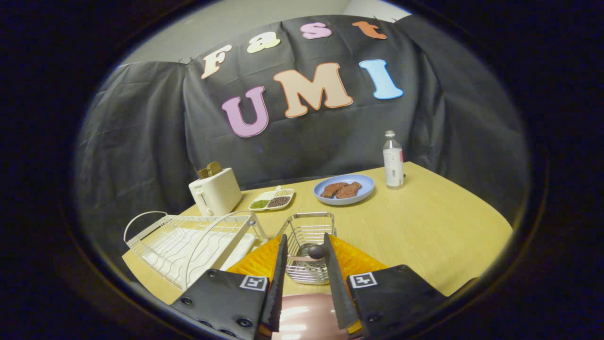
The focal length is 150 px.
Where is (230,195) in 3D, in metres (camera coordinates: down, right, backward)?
(0.093, -0.307, -0.593)

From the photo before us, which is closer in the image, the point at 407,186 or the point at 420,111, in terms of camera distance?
the point at 407,186

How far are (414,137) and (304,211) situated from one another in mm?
733

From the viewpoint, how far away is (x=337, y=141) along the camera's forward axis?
785mm

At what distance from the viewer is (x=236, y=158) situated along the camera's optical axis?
911 mm

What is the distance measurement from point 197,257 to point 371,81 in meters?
1.107

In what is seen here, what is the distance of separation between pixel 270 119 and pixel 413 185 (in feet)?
2.563

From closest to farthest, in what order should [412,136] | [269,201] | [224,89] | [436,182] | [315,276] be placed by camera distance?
1. [315,276]
2. [436,182]
3. [269,201]
4. [412,136]
5. [224,89]

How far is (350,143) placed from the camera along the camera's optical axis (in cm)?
77.3

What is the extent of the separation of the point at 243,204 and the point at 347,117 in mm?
704

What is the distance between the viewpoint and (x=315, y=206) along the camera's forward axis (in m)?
0.483

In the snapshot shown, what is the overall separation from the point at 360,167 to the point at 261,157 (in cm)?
56.9

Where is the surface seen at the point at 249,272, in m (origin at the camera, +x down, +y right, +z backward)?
(0.072, -0.036, -0.077)

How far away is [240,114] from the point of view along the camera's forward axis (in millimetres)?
808

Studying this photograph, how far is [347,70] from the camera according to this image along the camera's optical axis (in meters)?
0.636

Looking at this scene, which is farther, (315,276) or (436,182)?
(436,182)

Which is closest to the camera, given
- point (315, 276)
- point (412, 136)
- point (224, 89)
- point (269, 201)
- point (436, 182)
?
point (315, 276)

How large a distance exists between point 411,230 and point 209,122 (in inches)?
46.70

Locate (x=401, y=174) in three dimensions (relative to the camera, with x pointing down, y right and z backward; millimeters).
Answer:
(-7, 311, -425)

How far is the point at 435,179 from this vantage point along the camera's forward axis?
1.317 ft

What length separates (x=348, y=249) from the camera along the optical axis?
110mm

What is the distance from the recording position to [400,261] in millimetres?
192

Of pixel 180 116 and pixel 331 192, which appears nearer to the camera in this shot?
pixel 331 192
